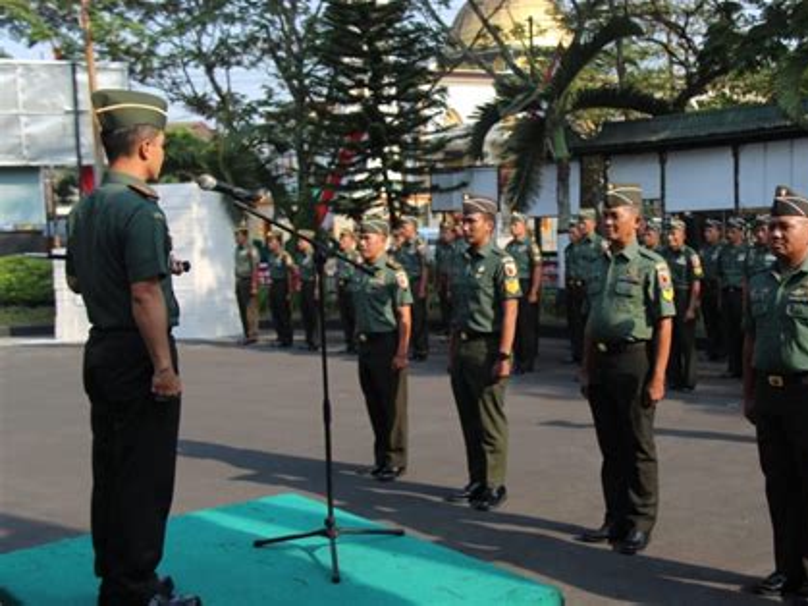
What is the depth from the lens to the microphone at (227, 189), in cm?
430.1
